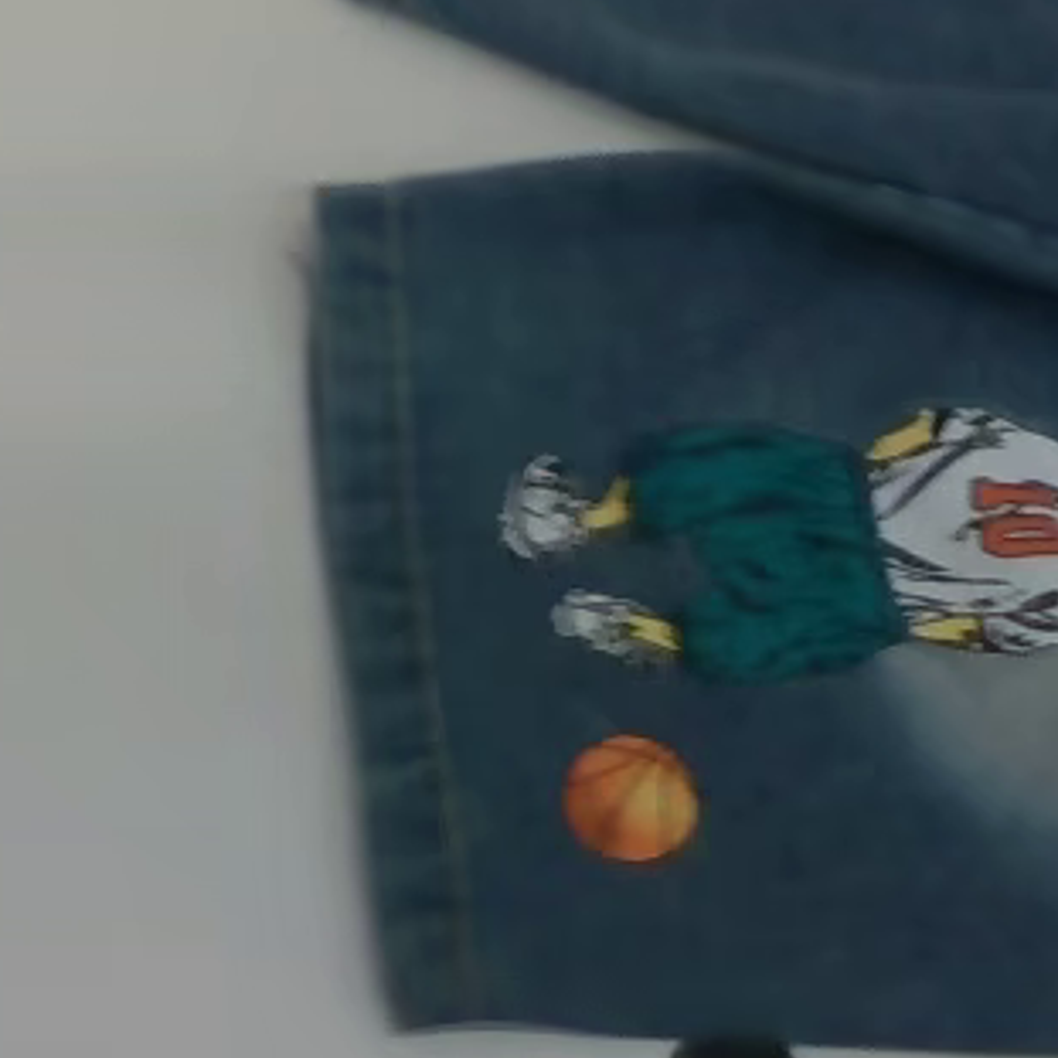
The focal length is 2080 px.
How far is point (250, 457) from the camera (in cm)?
41.9
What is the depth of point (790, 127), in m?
0.446
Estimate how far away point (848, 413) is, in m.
0.427
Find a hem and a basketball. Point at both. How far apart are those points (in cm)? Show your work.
Hem: at (358, 345), depth: about 42.9 cm
Basketball: at (631, 797), depth: about 38.7 cm
Difference across the image: about 10.6 cm
Depth difference = 42.9 - 38.7 = 4.2 cm
Straight-line distance = sqrt(difference across the image^2 + depth difference^2) = sqrt(10.6^2 + 4.2^2) = 11.4 cm
